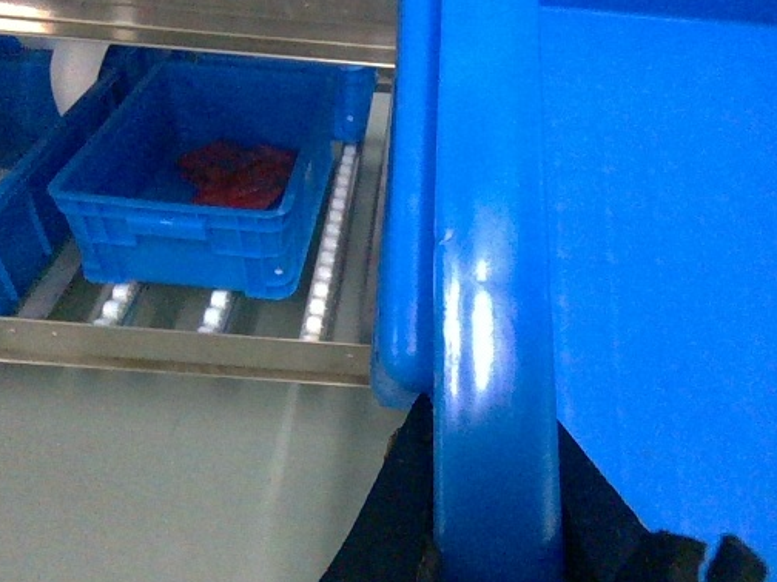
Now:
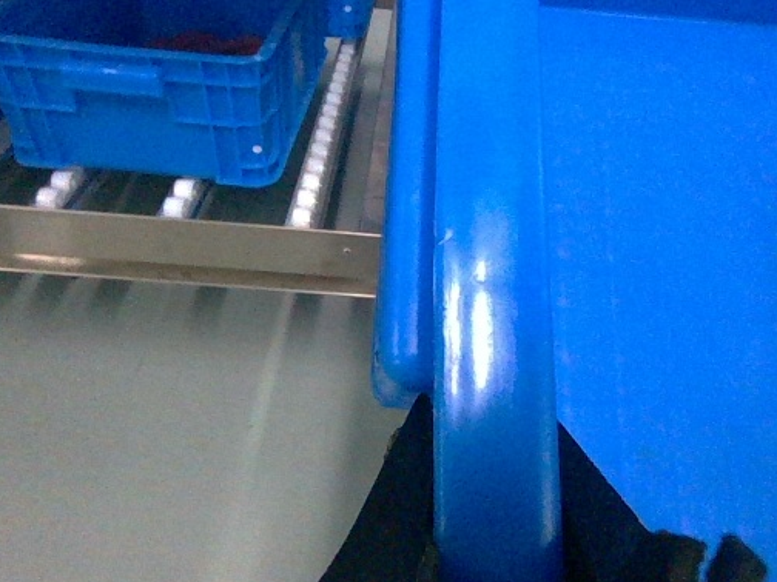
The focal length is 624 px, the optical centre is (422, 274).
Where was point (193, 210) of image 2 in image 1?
[227, 317]
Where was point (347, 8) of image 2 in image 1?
[350, 117]
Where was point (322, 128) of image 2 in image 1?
[329, 235]
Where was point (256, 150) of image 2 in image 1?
[278, 272]
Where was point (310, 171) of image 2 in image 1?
[320, 280]
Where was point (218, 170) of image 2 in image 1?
[246, 286]
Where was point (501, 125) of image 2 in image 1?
moved
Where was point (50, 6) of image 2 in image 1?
[110, 149]
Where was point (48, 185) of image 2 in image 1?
[111, 298]
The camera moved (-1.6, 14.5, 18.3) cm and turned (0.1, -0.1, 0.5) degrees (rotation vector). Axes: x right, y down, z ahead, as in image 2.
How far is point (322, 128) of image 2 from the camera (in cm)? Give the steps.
Same point in image 1: (329, 235)
Lens distortion: small
With the camera's turn undone = (329, 235) rotated by (-0.1, 0.1, -0.5) degrees = (330, 237)
Disparity in y = 237 - 128 = 109 px
Pixels from centre = 237 - 274 = -37 px
Depth = (focal length * move down - pixels from centre * move ahead) / disparity = (624 * 14.5 - (-37) * 18.3) / 109 = (9048 - (-677.1)) / 109 = 9725.1 / 109 = 89.2 cm
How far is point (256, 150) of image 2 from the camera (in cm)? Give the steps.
Same point in image 1: (278, 272)
Lens distortion: small
With the camera's turn undone = (278, 272) rotated by (-0.1, 0.1, -0.5) degrees = (279, 274)
Disparity in y = 274 - 150 = 124 px
Pixels from centre = 274 - 274 = 0 px
Depth = (focal length * move down - pixels from centre * move ahead) / disparity = (624 * 14.5 - 0 * 18.3) / 124 = (9048 - 0) / 124 = 9048 / 124 = 73.0 cm
